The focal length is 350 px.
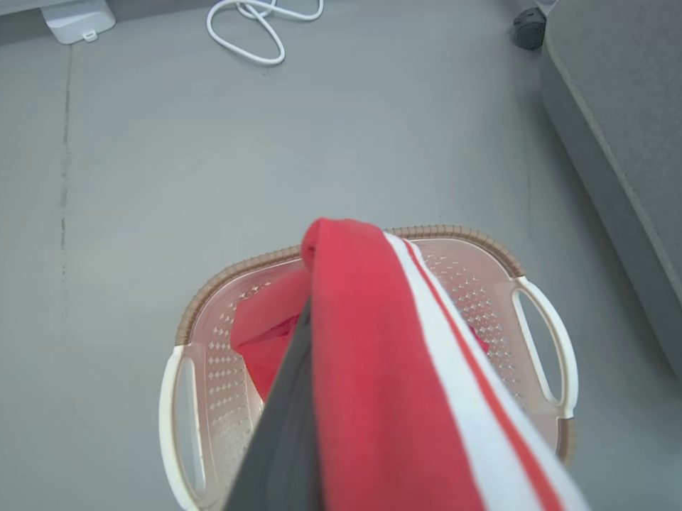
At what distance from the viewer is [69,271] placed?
43.5cm

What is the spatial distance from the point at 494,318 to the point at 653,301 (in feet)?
0.69

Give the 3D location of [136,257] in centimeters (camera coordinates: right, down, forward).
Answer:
(-25.6, 0.3, 44.4)

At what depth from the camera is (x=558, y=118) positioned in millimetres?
446

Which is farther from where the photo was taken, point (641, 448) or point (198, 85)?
point (198, 85)

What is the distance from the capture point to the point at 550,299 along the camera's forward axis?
1.478 feet

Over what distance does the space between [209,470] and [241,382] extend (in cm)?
10.0

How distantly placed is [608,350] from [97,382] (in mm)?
623

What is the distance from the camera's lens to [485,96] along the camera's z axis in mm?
539

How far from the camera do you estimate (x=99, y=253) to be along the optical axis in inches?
17.46

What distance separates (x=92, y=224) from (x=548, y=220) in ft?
2.02

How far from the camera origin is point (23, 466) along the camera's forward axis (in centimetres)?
37.3

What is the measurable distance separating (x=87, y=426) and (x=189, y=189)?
0.30 meters

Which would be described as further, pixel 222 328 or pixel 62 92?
pixel 62 92

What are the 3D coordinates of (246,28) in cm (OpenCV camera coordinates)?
(-15.2, -36.8, 55.2)

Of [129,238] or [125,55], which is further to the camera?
[125,55]

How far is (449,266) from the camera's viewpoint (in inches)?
13.55

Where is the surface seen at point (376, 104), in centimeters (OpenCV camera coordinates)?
(5.6, -23.2, 52.5)

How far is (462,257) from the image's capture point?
32.4cm

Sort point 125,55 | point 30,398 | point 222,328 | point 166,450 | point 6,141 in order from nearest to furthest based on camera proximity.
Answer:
1. point 166,450
2. point 222,328
3. point 30,398
4. point 6,141
5. point 125,55

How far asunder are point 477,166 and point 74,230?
0.56 m

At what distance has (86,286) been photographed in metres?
0.43

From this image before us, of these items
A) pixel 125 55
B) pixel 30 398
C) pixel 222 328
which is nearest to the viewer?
pixel 222 328
